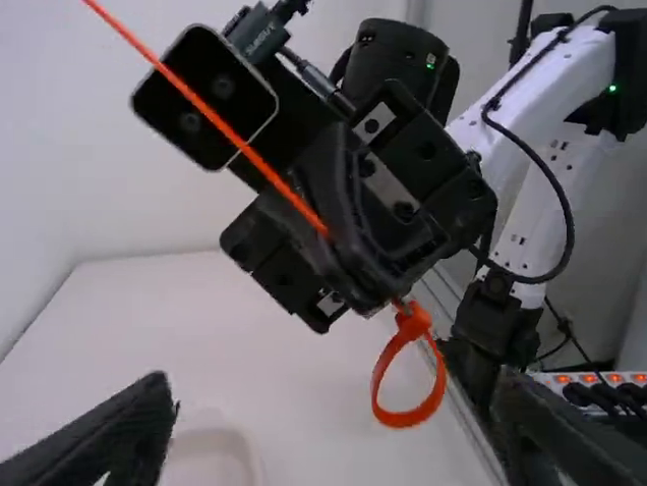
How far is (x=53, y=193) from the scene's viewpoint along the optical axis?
2.798ft

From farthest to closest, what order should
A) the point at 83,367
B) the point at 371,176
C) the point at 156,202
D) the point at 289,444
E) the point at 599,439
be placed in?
the point at 156,202 > the point at 83,367 > the point at 289,444 > the point at 371,176 > the point at 599,439

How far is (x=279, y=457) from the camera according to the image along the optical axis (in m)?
0.475

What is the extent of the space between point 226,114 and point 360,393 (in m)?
0.492

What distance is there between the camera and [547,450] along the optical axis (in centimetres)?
7.2

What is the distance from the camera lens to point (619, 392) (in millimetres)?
559

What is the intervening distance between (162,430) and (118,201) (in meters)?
0.914

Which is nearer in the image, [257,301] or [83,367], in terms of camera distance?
[83,367]

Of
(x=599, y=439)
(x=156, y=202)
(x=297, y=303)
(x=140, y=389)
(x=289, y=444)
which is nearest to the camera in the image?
(x=599, y=439)

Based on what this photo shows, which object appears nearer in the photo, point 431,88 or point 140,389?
point 140,389

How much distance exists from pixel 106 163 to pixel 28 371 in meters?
0.435

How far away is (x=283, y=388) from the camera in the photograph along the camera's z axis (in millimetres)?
571

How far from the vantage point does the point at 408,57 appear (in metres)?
0.224

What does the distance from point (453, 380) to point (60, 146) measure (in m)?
0.858

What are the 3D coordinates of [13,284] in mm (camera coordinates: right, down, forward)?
(-551, 74, 710)

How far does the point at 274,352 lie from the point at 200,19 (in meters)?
0.636

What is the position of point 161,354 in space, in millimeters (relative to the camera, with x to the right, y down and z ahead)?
(-262, 179, 644)

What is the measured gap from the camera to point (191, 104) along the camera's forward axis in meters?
0.148

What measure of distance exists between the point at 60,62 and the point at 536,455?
94.5cm

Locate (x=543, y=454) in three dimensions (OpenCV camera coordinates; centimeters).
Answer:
(4.4, 4.2, 7.7)

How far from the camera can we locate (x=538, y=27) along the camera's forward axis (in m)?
0.372

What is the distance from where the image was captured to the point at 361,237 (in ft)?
0.304

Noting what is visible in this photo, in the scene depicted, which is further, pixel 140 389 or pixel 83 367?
pixel 83 367
